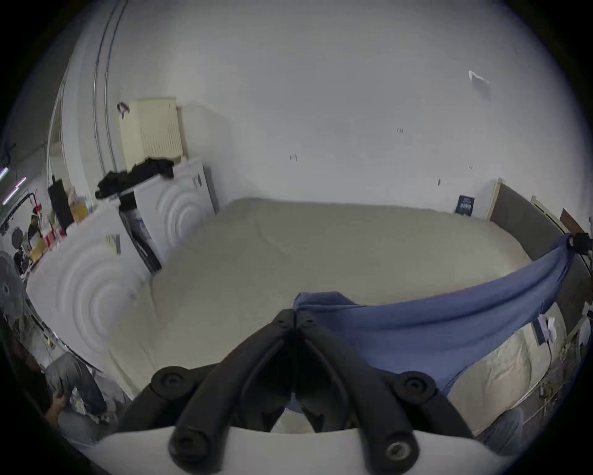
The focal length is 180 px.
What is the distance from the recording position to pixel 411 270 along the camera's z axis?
1.742ft

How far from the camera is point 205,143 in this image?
101.8cm

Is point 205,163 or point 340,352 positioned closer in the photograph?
point 340,352

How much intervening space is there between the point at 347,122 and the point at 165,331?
124.0 cm

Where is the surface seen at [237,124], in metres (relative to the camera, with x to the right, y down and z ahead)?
(-0.382, -0.729, 0.929)

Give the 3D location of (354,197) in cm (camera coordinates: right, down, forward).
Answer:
(36.9, -26.1, 107.1)

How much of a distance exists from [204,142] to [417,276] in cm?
144.4

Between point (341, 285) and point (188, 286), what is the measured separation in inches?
20.53

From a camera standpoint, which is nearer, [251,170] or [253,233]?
[253,233]

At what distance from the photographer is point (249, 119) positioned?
35.59 inches

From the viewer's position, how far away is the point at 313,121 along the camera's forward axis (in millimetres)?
861

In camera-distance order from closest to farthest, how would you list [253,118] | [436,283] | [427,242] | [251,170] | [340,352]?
1. [340,352]
2. [436,283]
3. [427,242]
4. [253,118]
5. [251,170]

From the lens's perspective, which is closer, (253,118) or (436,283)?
(436,283)

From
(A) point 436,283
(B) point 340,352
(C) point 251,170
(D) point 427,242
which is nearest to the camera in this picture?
(B) point 340,352

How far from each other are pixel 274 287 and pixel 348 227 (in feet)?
1.499

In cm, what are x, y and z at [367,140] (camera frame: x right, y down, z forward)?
(40.5, -56.6, 86.2)

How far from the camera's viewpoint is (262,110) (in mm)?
861

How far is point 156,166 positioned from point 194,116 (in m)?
0.563

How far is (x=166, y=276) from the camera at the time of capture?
56.5 cm

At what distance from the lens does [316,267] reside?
1.917 ft

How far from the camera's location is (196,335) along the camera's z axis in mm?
382

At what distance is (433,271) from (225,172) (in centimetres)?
133.0

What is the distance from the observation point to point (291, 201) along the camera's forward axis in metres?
1.139
